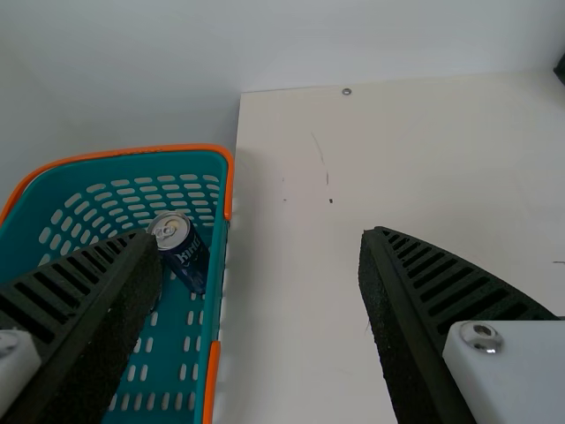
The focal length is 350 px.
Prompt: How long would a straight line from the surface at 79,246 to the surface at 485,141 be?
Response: ~581 mm

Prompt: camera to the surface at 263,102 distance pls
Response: ~543 mm

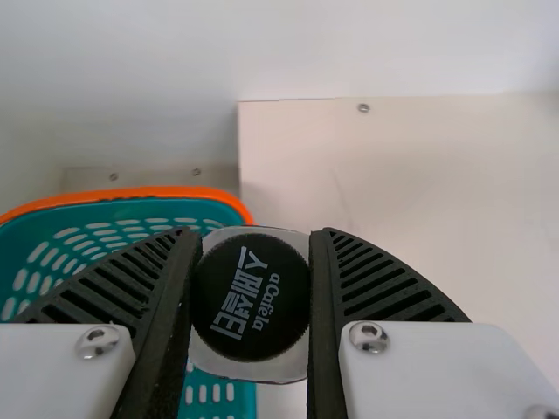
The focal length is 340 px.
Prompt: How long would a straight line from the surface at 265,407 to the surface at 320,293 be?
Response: ~288 mm

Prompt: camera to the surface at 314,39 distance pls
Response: ~380 mm

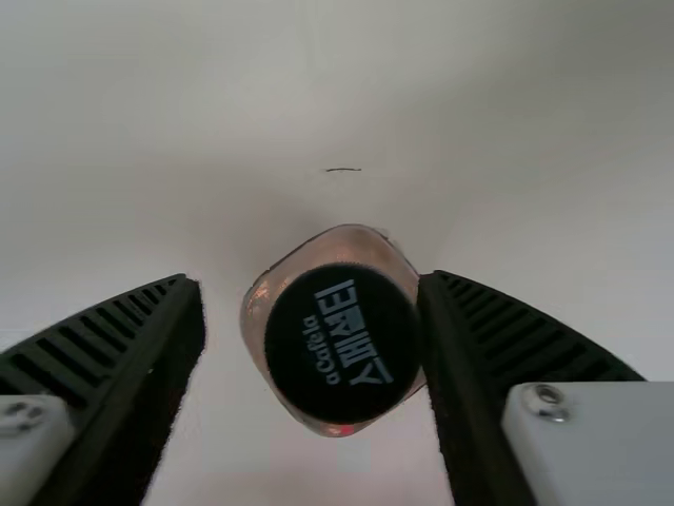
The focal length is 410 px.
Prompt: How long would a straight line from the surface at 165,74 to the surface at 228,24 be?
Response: ~55 mm

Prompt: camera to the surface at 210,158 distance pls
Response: ~275 mm

